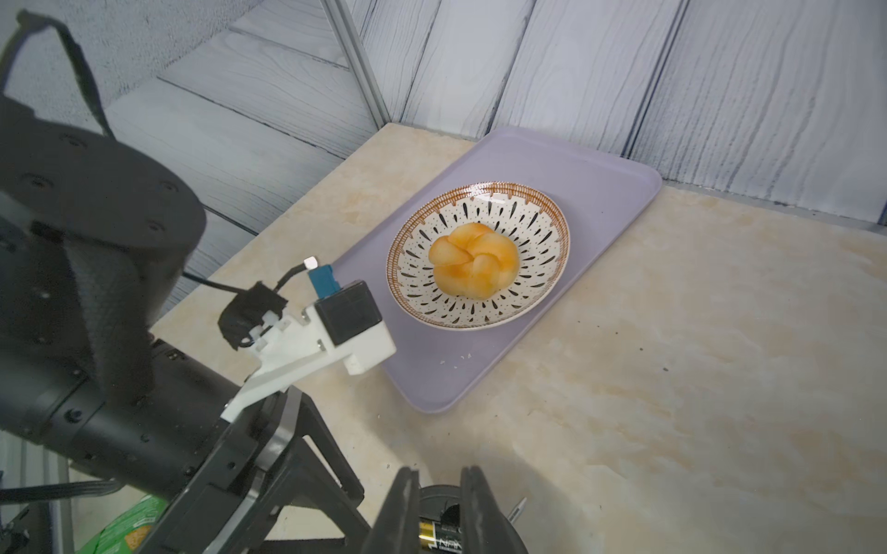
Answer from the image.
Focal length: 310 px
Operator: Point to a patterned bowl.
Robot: (479, 212)
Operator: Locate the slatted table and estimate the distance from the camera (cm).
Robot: no slatted table in view
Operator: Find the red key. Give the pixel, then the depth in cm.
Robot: no red key in this image
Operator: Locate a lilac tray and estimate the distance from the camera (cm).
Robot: (600, 201), 36.3 cm
